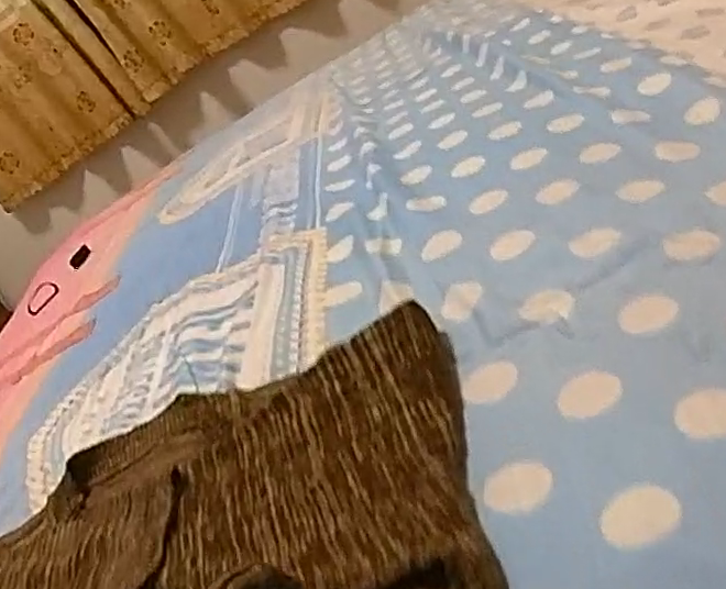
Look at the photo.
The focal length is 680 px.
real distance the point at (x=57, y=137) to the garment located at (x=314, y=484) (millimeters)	2137
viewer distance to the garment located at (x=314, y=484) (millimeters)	319
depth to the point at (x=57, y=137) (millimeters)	2101
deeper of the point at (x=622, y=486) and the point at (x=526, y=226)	point at (x=526, y=226)
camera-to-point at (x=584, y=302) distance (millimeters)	337
